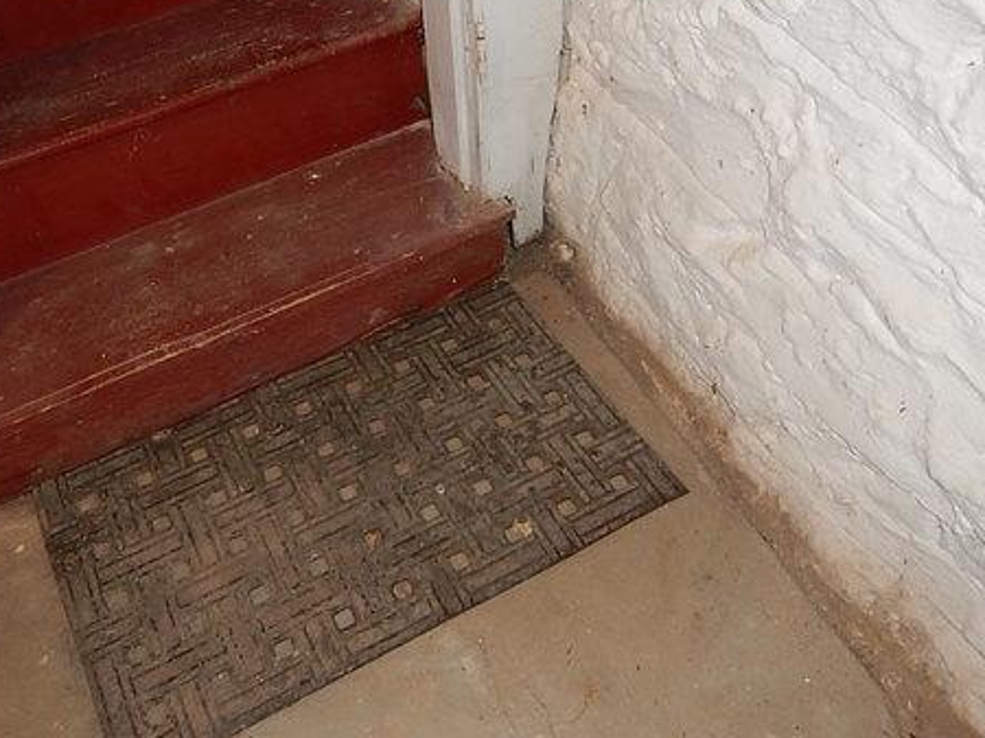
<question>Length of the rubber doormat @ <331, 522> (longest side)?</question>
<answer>73 cm</answer>
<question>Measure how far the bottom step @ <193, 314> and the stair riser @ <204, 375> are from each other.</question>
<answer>8 cm</answer>
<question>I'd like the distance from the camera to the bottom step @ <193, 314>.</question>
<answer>147 cm</answer>
